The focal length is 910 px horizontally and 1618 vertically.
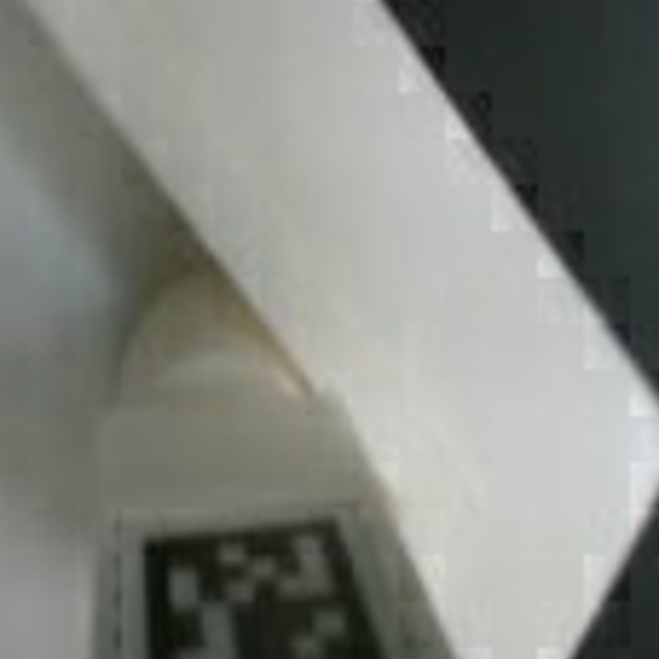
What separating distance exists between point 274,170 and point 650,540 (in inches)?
3.36

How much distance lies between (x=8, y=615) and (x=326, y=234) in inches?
2.80

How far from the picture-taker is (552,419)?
0.419ft

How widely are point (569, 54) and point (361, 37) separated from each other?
0.048 metres

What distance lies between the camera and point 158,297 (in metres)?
0.143

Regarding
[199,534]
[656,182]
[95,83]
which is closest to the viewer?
[199,534]

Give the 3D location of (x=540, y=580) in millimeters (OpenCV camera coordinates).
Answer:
(29, 20, 131)

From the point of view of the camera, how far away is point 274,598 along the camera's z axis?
0.084m

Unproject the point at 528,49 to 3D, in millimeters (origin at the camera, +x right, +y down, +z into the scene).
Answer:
(31, -24, 149)

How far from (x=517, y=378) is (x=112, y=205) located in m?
0.062

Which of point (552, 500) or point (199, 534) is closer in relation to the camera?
point (199, 534)

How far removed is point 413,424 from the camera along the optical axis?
12.5cm

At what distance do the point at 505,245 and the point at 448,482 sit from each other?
0.064 ft

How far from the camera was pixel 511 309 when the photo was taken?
124 mm

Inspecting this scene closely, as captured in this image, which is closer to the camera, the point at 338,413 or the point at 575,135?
the point at 338,413

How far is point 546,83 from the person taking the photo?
0.492 ft

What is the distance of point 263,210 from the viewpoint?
11.8 centimetres

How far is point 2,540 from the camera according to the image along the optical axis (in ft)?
0.484

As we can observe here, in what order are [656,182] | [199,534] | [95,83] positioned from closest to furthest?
[199,534] < [95,83] < [656,182]

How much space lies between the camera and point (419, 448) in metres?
0.126

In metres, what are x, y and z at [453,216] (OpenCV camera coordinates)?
(0.016, -0.008, 0.121)

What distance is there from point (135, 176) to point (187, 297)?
0.014 meters

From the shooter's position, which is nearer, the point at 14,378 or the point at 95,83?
the point at 95,83
